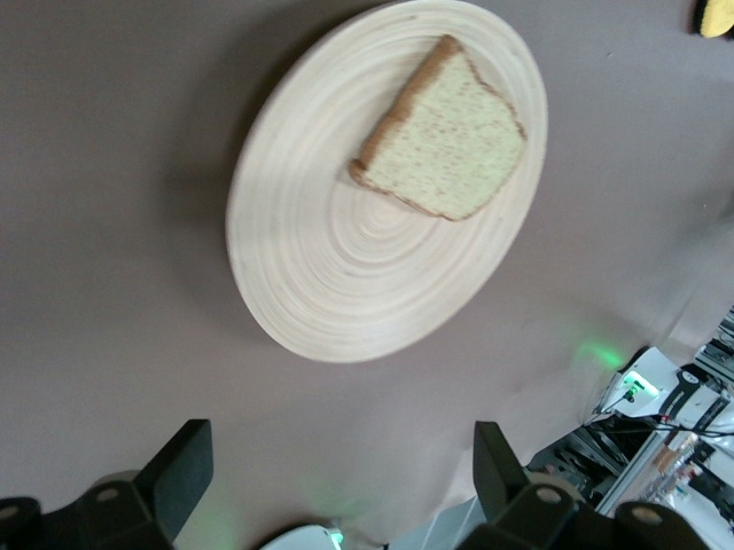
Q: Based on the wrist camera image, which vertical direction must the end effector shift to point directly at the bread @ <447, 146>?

up

